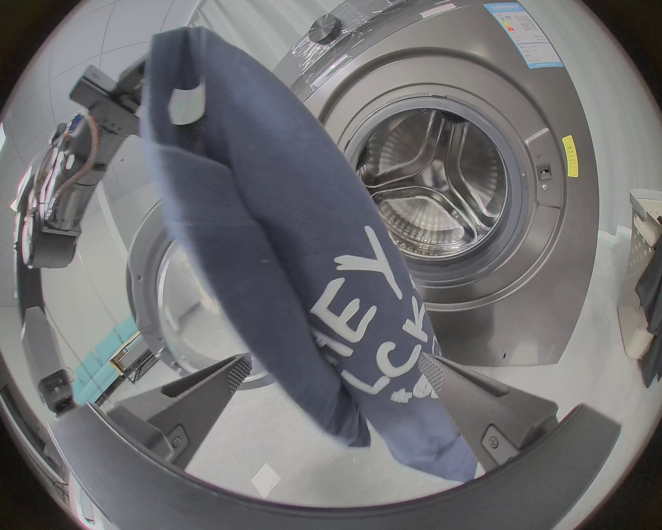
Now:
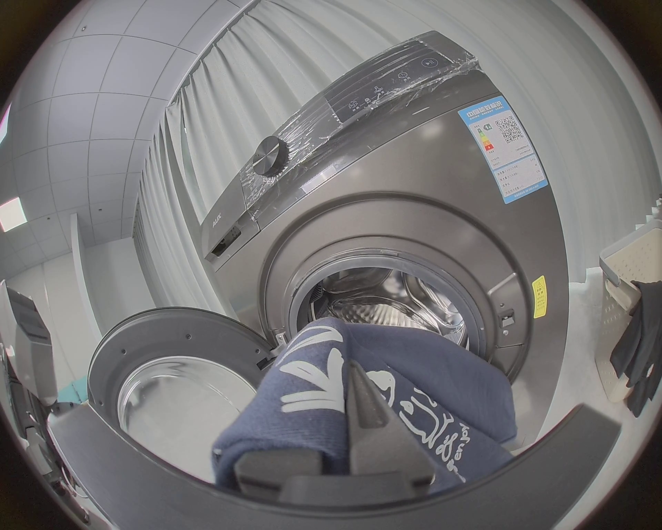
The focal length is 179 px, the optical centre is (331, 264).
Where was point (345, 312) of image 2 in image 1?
[384, 210]
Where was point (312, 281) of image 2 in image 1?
[367, 126]
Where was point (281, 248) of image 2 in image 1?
[334, 104]
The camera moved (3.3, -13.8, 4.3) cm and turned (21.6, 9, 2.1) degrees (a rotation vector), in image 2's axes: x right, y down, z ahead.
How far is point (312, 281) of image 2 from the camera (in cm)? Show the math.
Same point in image 1: (367, 126)
Lens distortion: too large to triangulate
Estimated depth ≈ 26.6 cm
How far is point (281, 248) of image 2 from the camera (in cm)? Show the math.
Same point in image 1: (334, 104)
Lens distortion: too large to triangulate
Estimated depth ≈ 27.8 cm
